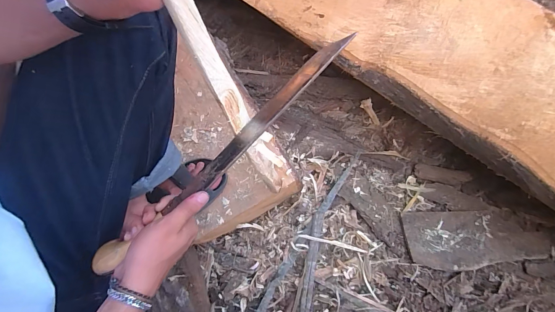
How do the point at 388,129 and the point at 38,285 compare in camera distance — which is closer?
the point at 38,285

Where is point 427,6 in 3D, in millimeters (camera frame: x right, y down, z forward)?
(306, -304, 607)

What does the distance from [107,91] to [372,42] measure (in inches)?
21.36

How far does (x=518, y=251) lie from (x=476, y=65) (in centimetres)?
49.0

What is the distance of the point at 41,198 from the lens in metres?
0.35

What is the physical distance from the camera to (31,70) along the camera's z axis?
0.32 m

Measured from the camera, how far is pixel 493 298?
27.65 inches

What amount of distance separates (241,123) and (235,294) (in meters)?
0.55

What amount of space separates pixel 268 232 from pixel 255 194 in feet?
0.68

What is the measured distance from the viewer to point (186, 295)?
686 mm

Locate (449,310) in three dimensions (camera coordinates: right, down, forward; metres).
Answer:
(0.398, 0.357, 0.692)

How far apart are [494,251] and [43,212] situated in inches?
36.35

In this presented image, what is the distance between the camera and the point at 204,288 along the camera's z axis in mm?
760

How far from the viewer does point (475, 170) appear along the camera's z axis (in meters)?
0.85

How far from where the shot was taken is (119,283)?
0.991ft

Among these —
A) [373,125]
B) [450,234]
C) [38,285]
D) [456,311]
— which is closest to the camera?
[38,285]

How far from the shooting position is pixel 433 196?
0.82 meters

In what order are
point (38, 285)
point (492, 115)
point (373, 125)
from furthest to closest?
point (373, 125) → point (492, 115) → point (38, 285)

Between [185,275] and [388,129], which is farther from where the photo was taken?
[388,129]

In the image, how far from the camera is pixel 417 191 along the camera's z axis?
832mm

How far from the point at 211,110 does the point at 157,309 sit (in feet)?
1.49

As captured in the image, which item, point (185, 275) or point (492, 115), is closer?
point (492, 115)

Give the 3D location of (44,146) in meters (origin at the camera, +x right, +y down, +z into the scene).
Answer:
(-0.271, -0.012, 0.344)
